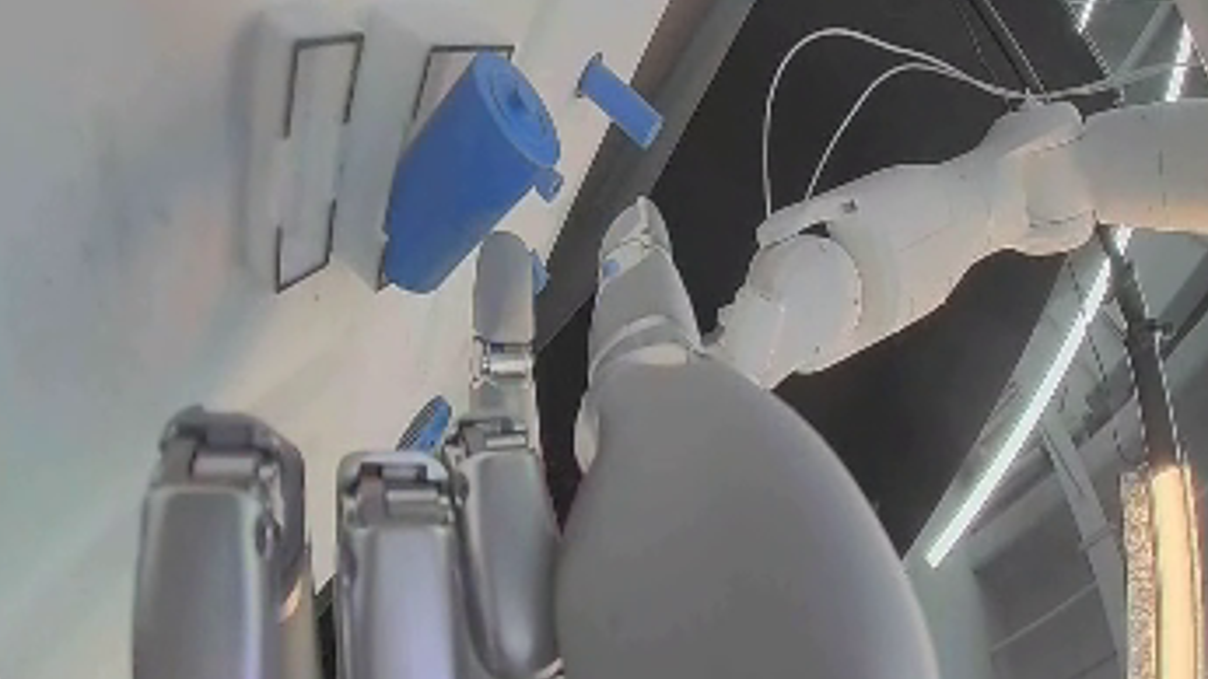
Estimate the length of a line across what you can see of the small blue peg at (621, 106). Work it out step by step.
Real size ≈ 4.5 cm
Opposite edges: (584, 71), (656, 138)
Size in the image = √((656 − 584)² + (138 − 71)²) = 98 px
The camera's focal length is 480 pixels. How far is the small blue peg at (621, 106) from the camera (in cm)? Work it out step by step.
Depth = focal length × real size / size in the image = 480 × 4.5 / 98 = 22.0 cm
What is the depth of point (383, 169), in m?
0.12
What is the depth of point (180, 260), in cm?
8.8
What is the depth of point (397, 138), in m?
0.12
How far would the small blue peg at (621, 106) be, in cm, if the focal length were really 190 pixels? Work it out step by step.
Depth = focal length × real size / size in the image = 190 × 4.5 / 98 = 8.7 cm
